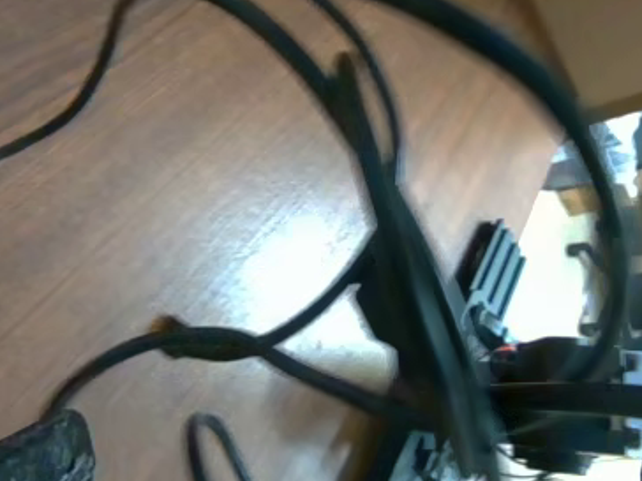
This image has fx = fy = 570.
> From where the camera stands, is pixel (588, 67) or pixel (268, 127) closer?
pixel (268, 127)
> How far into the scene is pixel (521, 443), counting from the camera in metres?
0.380
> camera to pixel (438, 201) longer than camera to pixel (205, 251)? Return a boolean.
true
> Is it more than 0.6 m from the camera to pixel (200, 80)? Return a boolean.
false
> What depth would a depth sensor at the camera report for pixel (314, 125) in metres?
0.452
